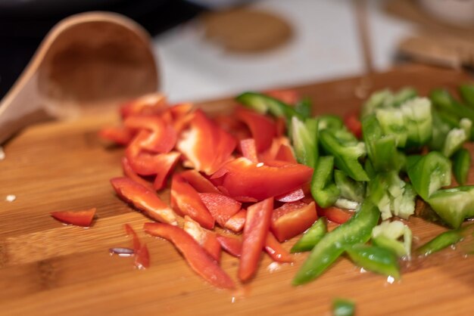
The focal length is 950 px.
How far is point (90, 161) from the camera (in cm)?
49.0
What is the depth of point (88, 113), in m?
0.546
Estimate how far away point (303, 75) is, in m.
0.627
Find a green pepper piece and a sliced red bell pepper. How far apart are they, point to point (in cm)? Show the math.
Green pepper piece: at (338, 243), depth: about 42.1 cm
Sliced red bell pepper: at (263, 178), depth: about 43.6 cm
Gap in the image plane: about 4.3 cm
Depth gap = 43.6 - 42.1 = 1.5 cm
Straight-line distance = sqrt(gap in the image plane^2 + depth gap^2) = sqrt(4.3^2 + 1.5^2) = 4.6 cm
